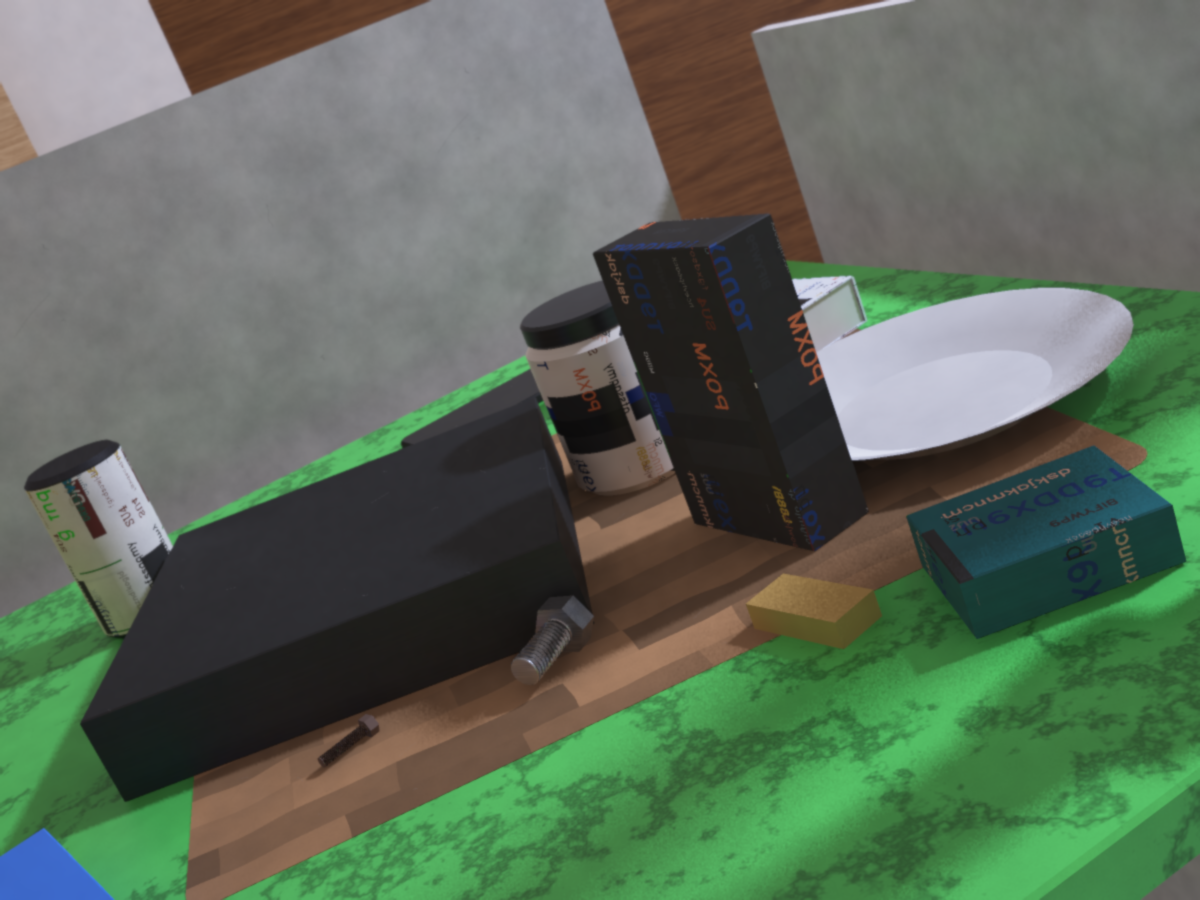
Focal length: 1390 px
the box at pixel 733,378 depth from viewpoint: 669 millimetres
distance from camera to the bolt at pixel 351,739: 670 millimetres
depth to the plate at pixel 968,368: 821 millimetres
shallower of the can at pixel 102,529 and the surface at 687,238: the surface at 687,238
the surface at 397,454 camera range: 917 millimetres
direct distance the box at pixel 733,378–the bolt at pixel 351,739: 254 millimetres
